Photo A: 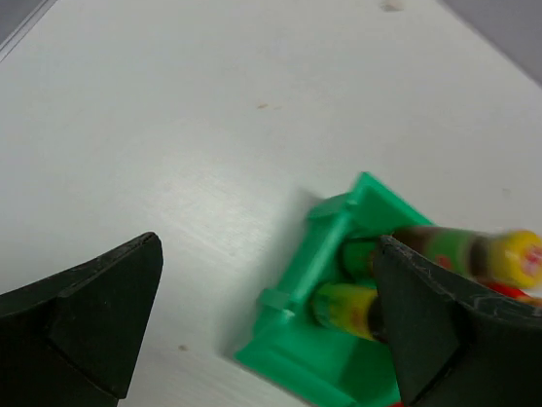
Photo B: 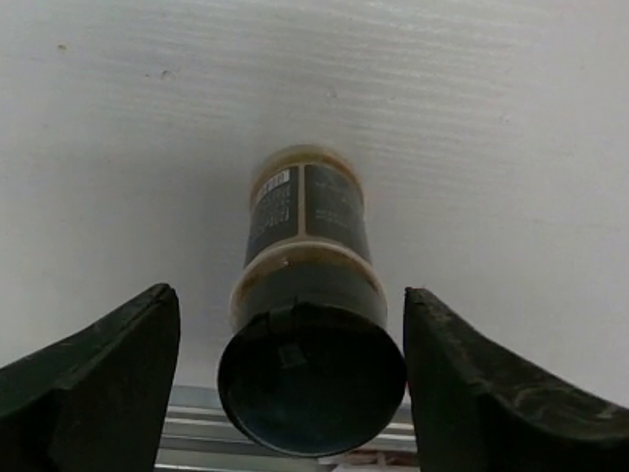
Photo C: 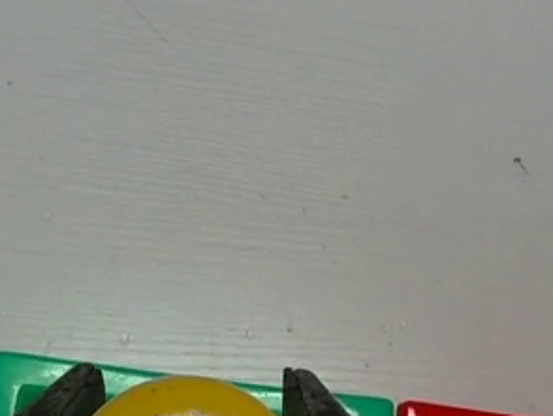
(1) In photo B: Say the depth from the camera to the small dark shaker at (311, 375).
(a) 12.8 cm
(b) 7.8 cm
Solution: (a)
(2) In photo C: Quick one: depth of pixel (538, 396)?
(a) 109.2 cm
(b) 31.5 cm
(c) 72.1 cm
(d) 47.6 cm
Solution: (b)
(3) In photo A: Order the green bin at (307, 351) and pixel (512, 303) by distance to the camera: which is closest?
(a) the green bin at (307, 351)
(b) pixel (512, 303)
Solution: (b)
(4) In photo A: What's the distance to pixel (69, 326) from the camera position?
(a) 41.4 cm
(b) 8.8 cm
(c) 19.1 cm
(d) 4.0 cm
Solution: (b)
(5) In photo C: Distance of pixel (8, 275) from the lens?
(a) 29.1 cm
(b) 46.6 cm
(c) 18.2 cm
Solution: (a)
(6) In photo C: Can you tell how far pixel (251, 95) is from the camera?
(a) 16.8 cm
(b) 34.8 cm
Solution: (b)
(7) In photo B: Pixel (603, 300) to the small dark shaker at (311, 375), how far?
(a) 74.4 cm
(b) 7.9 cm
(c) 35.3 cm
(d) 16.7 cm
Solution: (d)
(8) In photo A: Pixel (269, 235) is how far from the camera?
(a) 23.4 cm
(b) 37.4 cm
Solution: (b)
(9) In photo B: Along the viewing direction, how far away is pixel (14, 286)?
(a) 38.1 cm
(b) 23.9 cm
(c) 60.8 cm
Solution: (b)
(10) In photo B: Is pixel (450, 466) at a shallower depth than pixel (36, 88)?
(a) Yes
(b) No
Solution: (a)
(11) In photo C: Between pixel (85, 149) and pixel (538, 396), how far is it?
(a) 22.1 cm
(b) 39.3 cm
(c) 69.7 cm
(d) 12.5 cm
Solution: (a)
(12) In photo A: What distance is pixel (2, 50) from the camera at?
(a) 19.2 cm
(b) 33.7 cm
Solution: (b)
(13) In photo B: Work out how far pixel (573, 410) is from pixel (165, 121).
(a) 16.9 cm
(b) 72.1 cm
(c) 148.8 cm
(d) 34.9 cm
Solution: (a)
